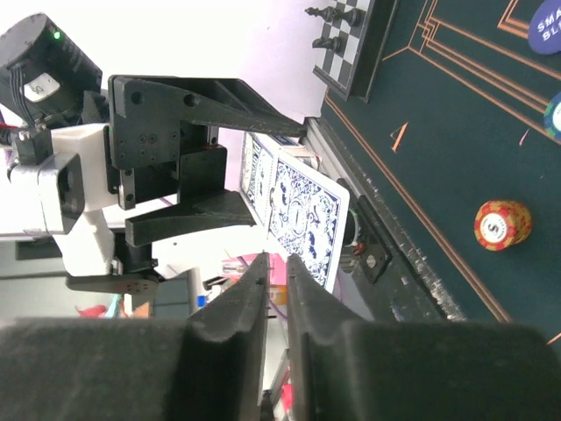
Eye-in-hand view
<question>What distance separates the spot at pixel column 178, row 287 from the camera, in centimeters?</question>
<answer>264.1</answer>
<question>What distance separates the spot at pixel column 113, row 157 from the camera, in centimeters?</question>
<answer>22.5</answer>
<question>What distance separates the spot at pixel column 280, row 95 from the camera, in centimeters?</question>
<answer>72.0</answer>
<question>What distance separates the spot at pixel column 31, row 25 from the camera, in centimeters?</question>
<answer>23.7</answer>
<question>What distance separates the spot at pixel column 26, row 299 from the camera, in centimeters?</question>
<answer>281.1</answer>
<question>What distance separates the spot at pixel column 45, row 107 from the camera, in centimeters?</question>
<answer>25.4</answer>
